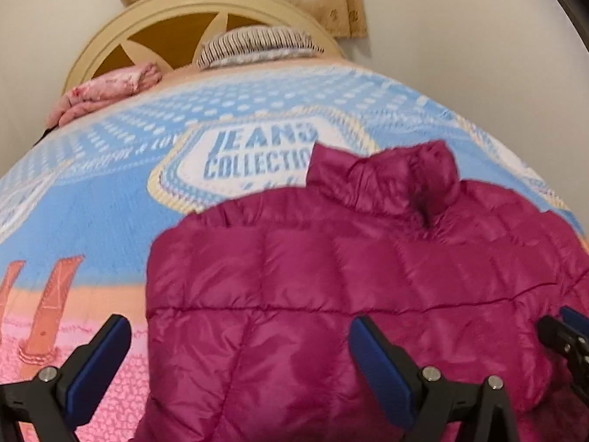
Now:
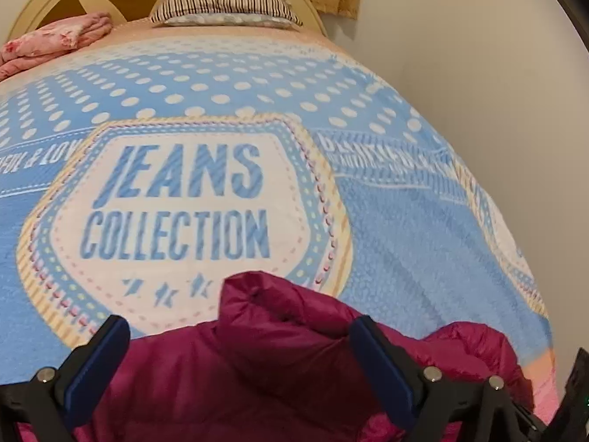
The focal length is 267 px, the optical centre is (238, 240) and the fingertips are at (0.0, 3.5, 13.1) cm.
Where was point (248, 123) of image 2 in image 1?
[300, 113]
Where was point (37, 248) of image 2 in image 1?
[167, 181]
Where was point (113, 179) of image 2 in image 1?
[218, 145]
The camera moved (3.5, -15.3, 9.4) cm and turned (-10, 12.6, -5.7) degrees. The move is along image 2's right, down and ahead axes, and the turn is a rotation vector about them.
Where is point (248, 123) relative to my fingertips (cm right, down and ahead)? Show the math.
Same point in image 1: (300, 113)
Lens distortion: too large to triangulate
Depth by eye ~ 32.1 cm
Right of the camera ~ 1.3 cm
Down from the camera ~ -15.2 cm
From the fingertips = (right, down, depth) - fingertips = (1.3, -15.2, 32.1) - (0.0, 3.5, 13.1) = (1.3, -18.7, 19.0) cm
If I closed now, would that point be between the fingertips? no
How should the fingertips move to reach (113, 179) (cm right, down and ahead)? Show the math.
Same point in image 1: (218, 145)
Lens distortion: noticeable, but triangulation still works here
With the camera's turn undone = (218, 145) rotated by (10, -12.6, 5.7) degrees = (166, 78)
Parallax in y = 78 - 179 = -101 px
Pixels from centre = 78 - 240 = -162 px
Depth = (focal length * move down - pixels from centre * move ahead) / parallax = (267 * (-15.3) - (-162) * 9.4) / (-101) = (-4085.1 - (-1522.8)) / (-101) = -2562.3 / (-101) = 25.4 cm
Right of the camera ~ -13.1 cm
Down from the camera ~ -6.4 cm
From the fingertips = (right, down, depth) - fingertips = (-13.1, -6.4, 25.4) - (0.0, 3.5, 13.1) = (-13.1, -9.9, 12.3) cm
If I closed now, would that point be between the fingertips? no
